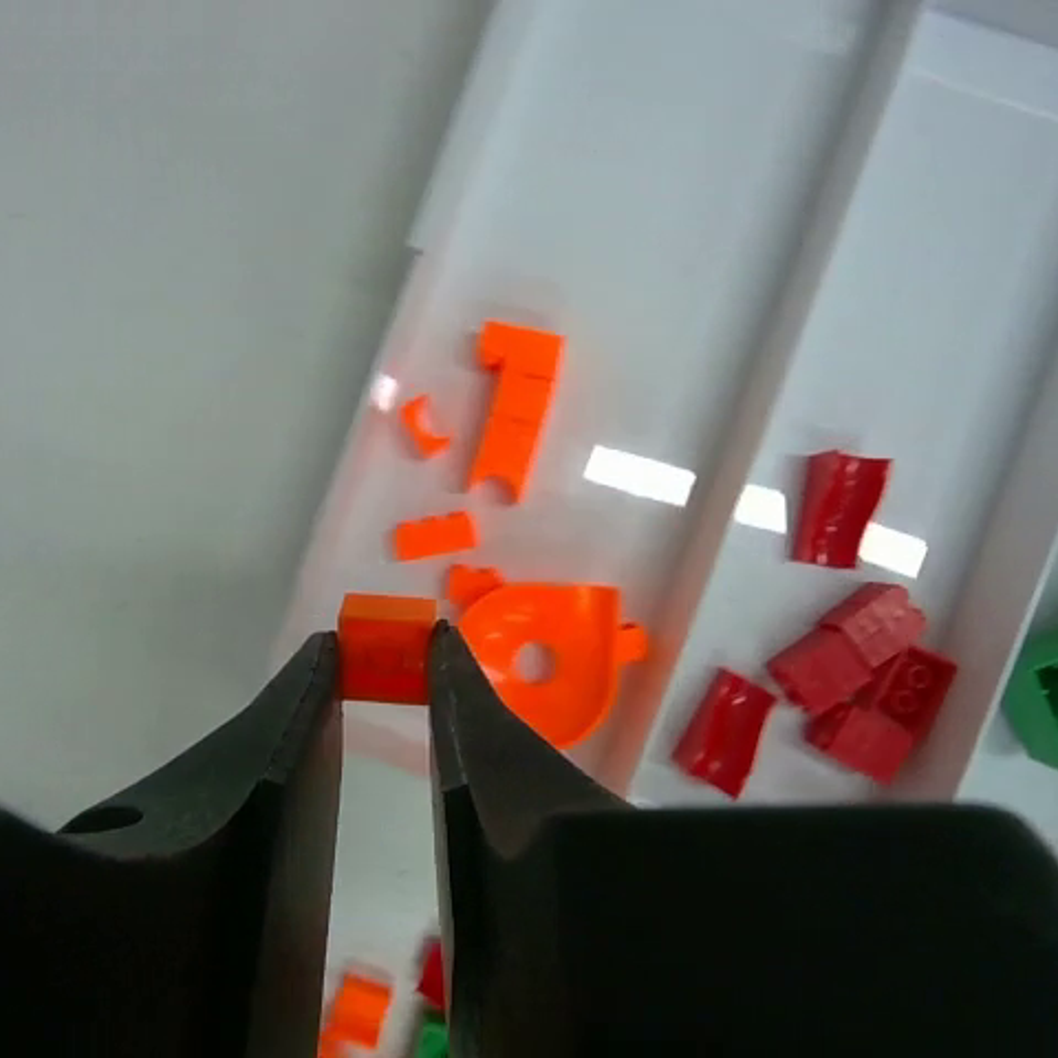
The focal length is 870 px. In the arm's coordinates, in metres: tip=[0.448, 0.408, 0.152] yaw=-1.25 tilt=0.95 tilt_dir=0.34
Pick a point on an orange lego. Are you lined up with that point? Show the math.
Orange lego: pixel (441, 534)
Going straight down, the gripper lands at: (388, 647)
Offset right in the picture ≈ 0.009 m
Offset up in the picture ≈ 0.028 m
Picture right, in the arm's axes = (cos(yaw), sin(yaw)) = (cos(-1.25), sin(-1.25)) = (0.315, -0.949)
Picture up, in the arm's axes = (-sin(yaw), cos(yaw)) = (0.949, 0.315)
Move = offset right * picture right + offset up * picture up = 0.009 * (0.315, -0.949) + 0.028 * (0.949, 0.315) = (0.029, 0.000) m
Target = tip + move = (0.448, 0.408) + (0.029, 0.000) = (0.477, 0.408) m
Length of the move = sqrt(0.029^2 + 0.000^2) = 0.029 m
Lined up (within 0.02 m)? 0.029 >= 0.02, so no
